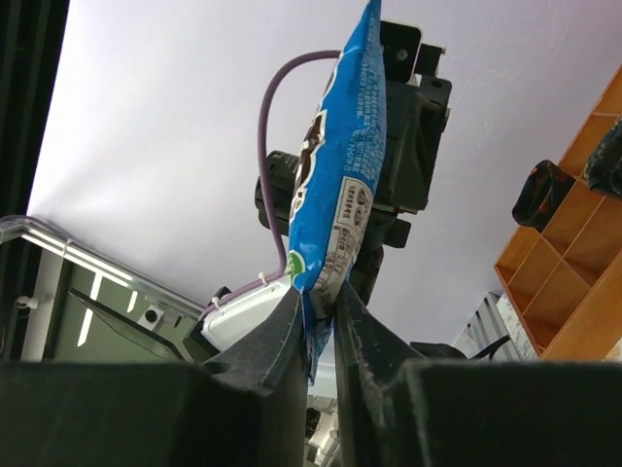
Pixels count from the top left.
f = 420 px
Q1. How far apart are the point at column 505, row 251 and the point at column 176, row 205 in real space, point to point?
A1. approx. 60.3 cm

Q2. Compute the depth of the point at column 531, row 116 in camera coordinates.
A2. approx. 65.5 cm

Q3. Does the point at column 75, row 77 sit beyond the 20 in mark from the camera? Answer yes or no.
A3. yes

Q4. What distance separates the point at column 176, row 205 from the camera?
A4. approx. 83.4 cm

